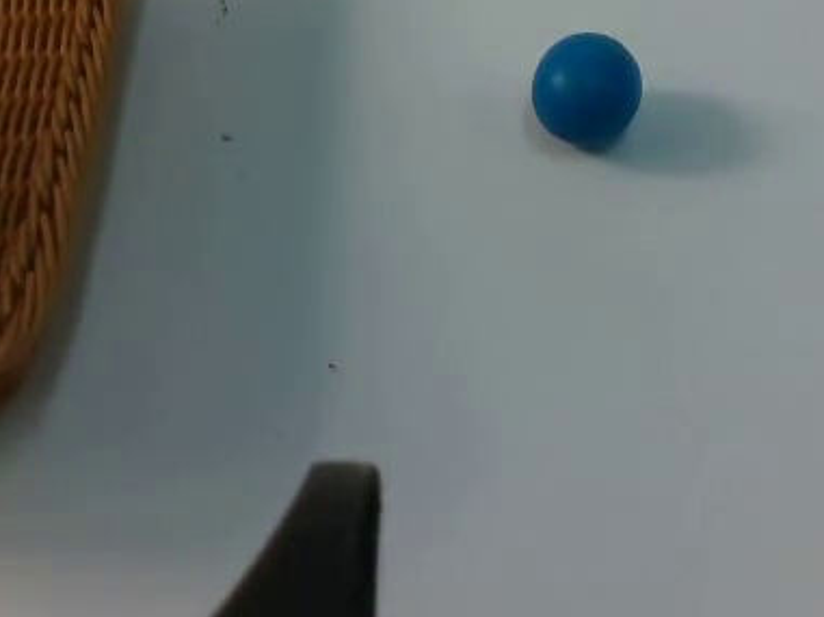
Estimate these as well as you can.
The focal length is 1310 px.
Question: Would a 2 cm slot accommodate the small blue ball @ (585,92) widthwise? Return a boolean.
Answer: false

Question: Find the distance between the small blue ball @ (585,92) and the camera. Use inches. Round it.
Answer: 19 in

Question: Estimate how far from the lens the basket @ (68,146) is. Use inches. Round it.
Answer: 17 in

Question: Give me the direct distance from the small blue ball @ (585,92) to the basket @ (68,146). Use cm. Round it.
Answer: 18 cm

